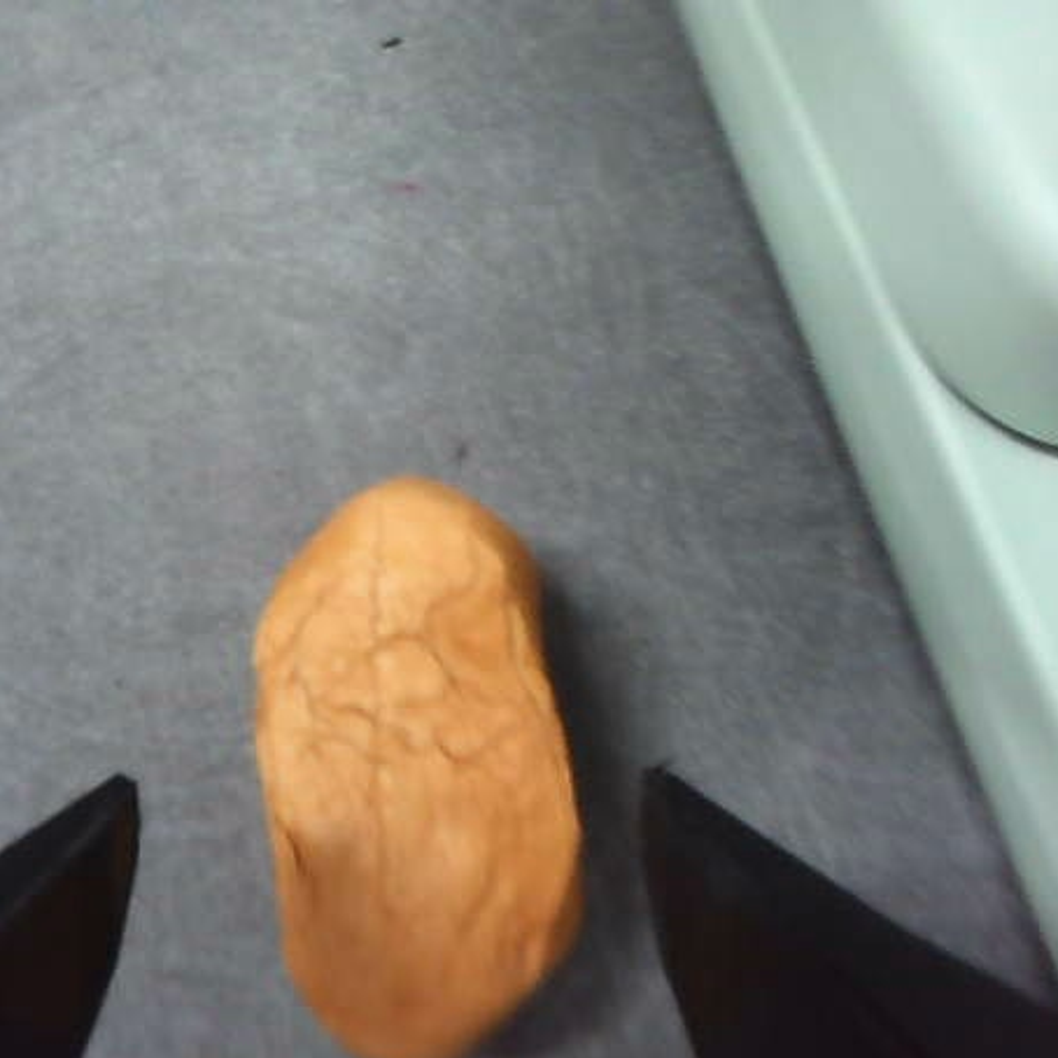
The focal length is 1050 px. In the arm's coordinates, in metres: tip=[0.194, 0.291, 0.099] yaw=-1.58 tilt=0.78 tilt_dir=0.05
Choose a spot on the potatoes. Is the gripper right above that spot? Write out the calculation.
Potatoes: at (415, 760)
Where the gripper would land: (403, 843)
Offset right in the image ≈ 0.002 m
Offset up in the image ≈ 0.012 m
Image right, in the arm's axes = (cos(yaw), sin(yaw)) = (cos(-1.58), sin(-1.58)) = (-0.009, -1.000)
Image up, in the arm's axes = (-sin(yaw), cos(yaw)) = (1.000, -0.009)
Move = offset right × image right + offset up × image up = 0.002 × (-0.009, -1.000) + 0.012 × (1.000, -0.009) = (0.012, -0.002) m
Goal = tip + move = (0.194, 0.291) + (0.012, -0.002) = (0.206, 0.289) m
Length of the move = √(0.012² + (-0.002)²) = 0.012 m
Lined up (within 0.02 m)? 0.012 < 0.02, so yes
